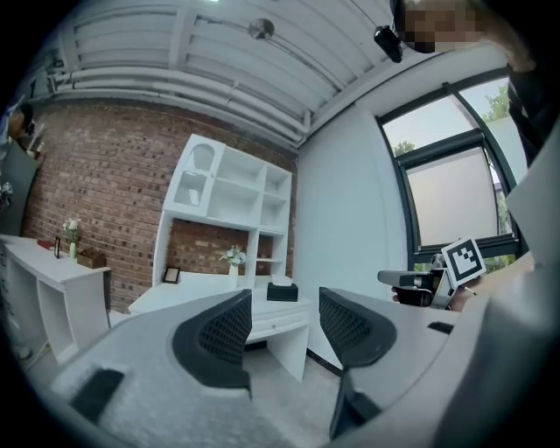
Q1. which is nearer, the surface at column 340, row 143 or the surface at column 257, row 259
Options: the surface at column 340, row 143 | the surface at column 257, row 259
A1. the surface at column 257, row 259

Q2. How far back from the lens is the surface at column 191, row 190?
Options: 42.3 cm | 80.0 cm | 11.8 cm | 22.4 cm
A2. 80.0 cm

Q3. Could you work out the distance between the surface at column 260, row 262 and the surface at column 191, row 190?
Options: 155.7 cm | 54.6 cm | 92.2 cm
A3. 92.2 cm

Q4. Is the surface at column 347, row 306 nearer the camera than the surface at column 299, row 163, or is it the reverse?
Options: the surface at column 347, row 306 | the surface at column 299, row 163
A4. the surface at column 347, row 306

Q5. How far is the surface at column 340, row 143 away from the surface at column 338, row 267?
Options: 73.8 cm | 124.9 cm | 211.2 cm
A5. 124.9 cm

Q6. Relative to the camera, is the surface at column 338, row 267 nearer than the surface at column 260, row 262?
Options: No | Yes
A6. Yes

